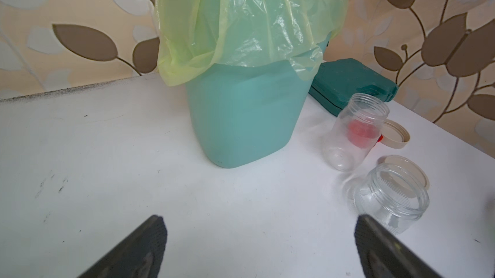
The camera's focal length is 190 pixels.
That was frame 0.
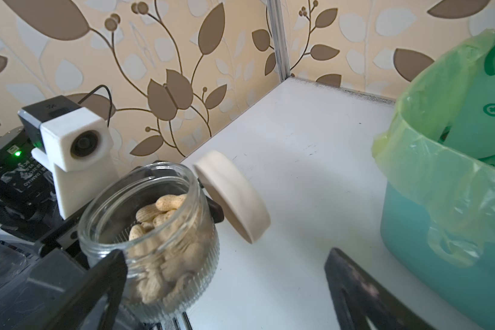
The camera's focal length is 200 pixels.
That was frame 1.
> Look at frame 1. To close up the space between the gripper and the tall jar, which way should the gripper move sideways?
left
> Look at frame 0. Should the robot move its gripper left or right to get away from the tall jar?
left
